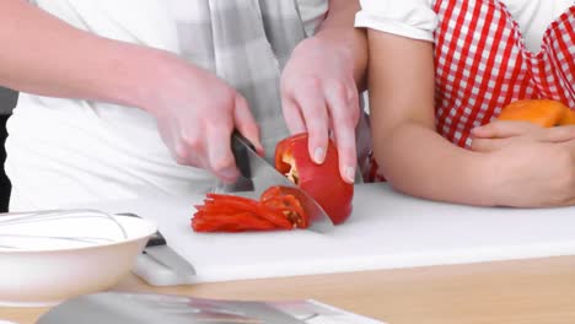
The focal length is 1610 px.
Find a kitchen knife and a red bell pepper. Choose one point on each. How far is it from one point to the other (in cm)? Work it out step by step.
Kitchen knife: pixel (268, 179), depth ≈ 187.4 cm
Red bell pepper: pixel (316, 176), depth ≈ 184.6 cm
Gap in the image plane ≈ 5.6 cm
Depth gap = 187.4 - 184.6 = 2.8 cm
Distance = sqrt(gap in the image plane^2 + depth gap^2) = sqrt(5.6^2 + 2.8^2) = 6.3 cm
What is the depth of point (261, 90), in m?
2.257
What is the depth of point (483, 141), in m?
2.065
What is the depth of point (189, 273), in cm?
156.1
